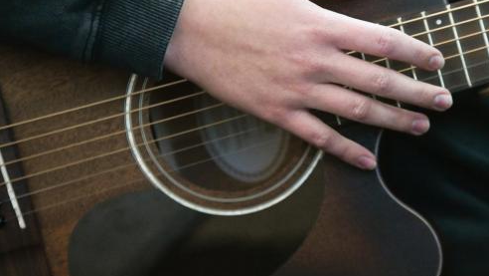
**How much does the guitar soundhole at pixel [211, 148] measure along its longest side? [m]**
0.114

